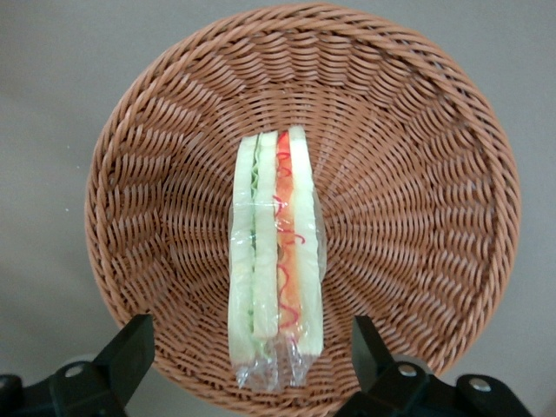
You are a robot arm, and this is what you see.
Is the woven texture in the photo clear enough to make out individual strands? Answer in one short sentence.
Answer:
Yes, the image is sharp enough to make out individual strands of the weave.
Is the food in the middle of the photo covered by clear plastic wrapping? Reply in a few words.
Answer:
Yes, it is.
My hand camera: how far up or down to the basket located at (417, 156) from my aim in centimetres? Format: JSON Use signs: + is up.
Answer:
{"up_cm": 7.9}
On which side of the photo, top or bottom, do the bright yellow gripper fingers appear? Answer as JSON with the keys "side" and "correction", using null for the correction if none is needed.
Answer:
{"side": "bottom", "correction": "The gripper fingers are black, not bright yellow."}
Estimate the sideways and vertical offset of the sandwich located at (275, 257) from the gripper's line of sight. Give it in centimetres. Format: JSON Count left and up as positive.
Answer:
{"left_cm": -1.0, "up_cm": 2.5}
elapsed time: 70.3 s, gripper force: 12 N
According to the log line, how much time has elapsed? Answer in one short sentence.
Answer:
The elapsed time is 70.3 s.
